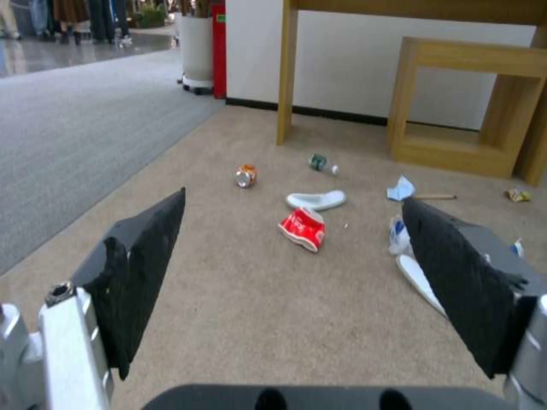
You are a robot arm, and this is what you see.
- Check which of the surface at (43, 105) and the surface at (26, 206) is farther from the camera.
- the surface at (43, 105)
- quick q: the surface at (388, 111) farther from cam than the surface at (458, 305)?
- yes
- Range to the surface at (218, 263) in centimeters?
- 87.4 cm
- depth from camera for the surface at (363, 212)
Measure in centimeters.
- 114.2 cm
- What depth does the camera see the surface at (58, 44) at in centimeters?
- 465.2 cm
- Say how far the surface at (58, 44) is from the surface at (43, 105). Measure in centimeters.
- 362.2 cm
